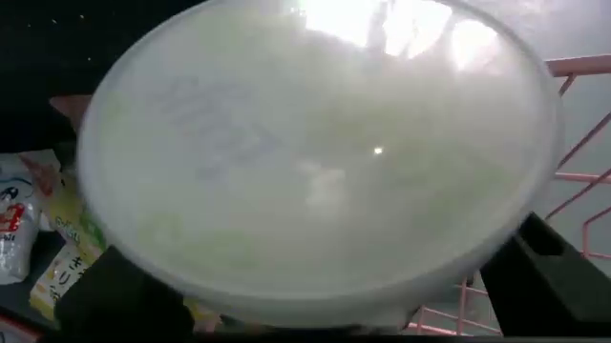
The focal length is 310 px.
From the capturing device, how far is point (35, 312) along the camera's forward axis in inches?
15.87

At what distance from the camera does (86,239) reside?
223mm

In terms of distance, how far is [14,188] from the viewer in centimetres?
49.7

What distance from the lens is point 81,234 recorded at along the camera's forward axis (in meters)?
0.23

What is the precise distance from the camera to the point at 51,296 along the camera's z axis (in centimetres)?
38.8

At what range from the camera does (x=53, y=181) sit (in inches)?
9.77

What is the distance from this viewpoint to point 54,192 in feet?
0.82
